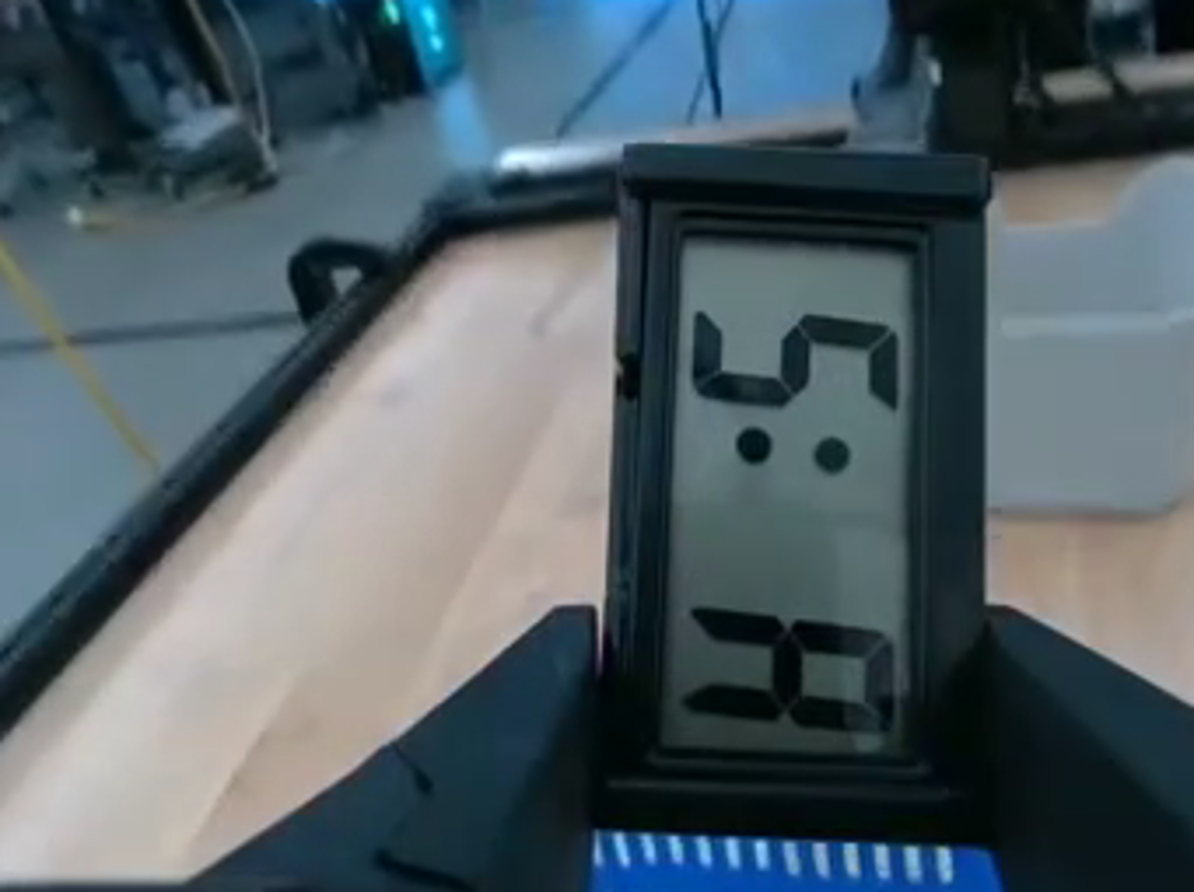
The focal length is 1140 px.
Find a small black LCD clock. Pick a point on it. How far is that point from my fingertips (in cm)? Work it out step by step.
Where the fingertips would meet: at (779, 646), depth ≈ 11.0 cm
Small black LCD clock: at (793, 617), depth ≈ 9.9 cm
Forward = object depth - fingertip depth = 9.9 - 11.0 = -1.1 cm
Right of the fingertips ≈ 0.0 cm
Down from the fingertips ≈ -0.4 cm
Total distance = √(forward² + right² + down²) = √((-1.1)² + 0.0² + (-0.4)²) = 1.2 cm
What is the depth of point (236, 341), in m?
2.806
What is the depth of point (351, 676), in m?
0.430
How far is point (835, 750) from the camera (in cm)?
9.7
